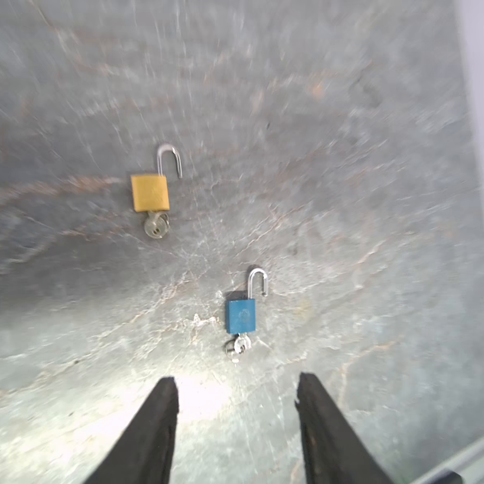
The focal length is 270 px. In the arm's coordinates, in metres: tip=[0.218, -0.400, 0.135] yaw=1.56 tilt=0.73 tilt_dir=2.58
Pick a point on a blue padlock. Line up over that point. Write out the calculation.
Blue padlock: pixel (240, 308)
Where the gripper would land: (161, 333)
Offset right in the image ~ 0.060 m
Offset up in the image ~ 0.016 m
Image right, in the arm's axes = (cos(yaw), sin(yaw)) = (cos(1.56), sin(1.56)) = (0.011, 1.000)
Image up, in the arm's axes = (-sin(yaw), cos(yaw)) = (-1.000, 0.011)
Move = offset right * image right + offset up * image up = 0.060 * (0.011, 1.000) + 0.016 * (-1.000, 0.011) = (-0.015, 0.060) m
New position = tip + move = (0.218, -0.400) + (-0.015, 0.060) = (0.203, -0.340) m
Length of the move = sqrt((-0.015)**2 + 0.060**2) = 0.062 m
Lined up already (within 0.02 m)? 0.062 >= 0.02, so no
